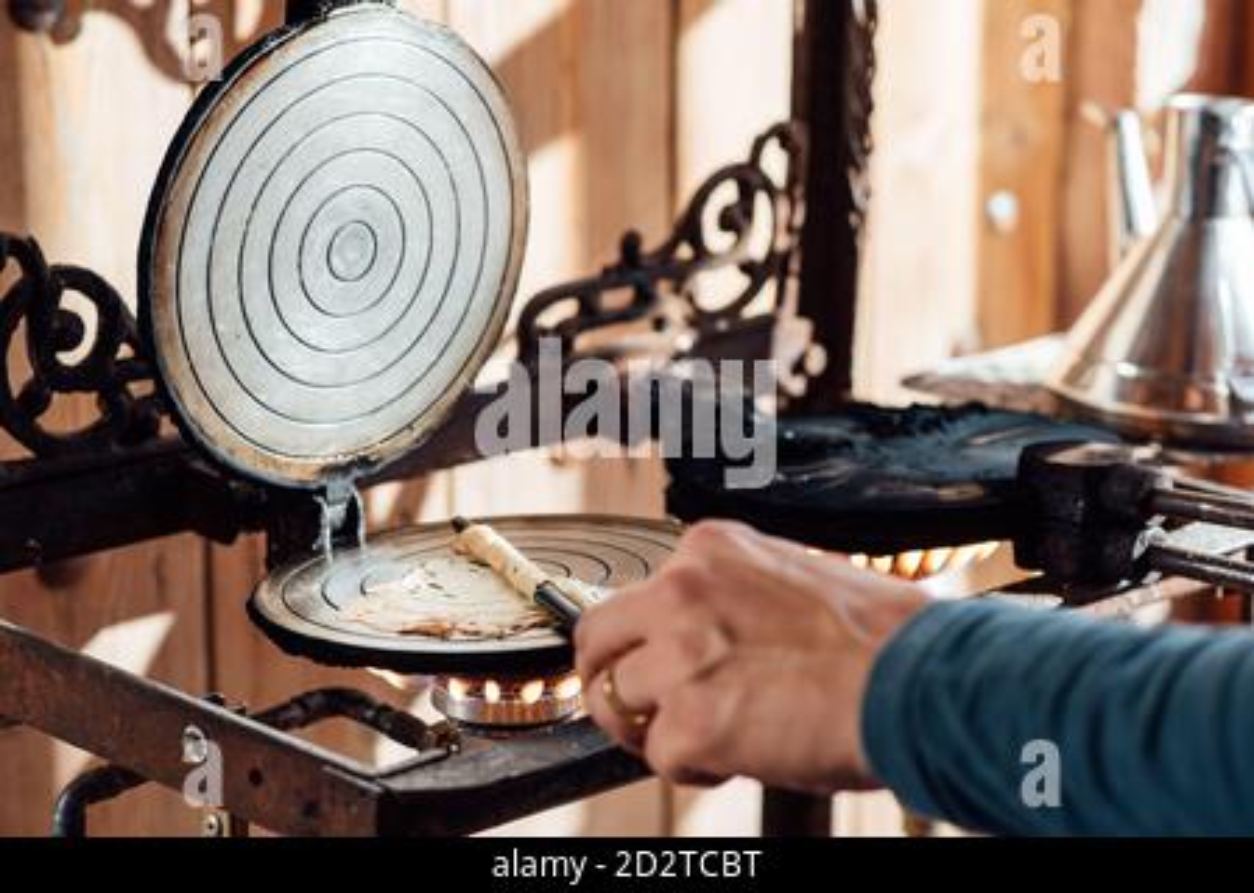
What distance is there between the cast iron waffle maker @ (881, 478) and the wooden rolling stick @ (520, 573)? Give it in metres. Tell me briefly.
About 0.2 m.
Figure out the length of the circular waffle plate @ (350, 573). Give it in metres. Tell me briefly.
Estimated 0.2 m.
